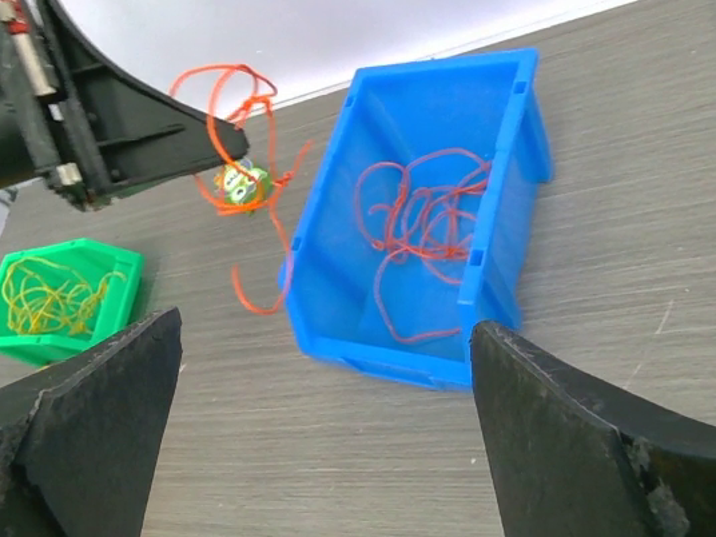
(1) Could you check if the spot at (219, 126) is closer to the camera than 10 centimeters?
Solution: nope
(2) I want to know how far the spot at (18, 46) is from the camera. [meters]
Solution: 0.25 meters
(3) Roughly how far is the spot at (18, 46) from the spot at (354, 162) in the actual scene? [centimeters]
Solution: 27 centimeters
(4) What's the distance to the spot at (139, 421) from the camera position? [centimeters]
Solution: 12 centimeters
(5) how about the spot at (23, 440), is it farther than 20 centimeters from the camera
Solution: nope
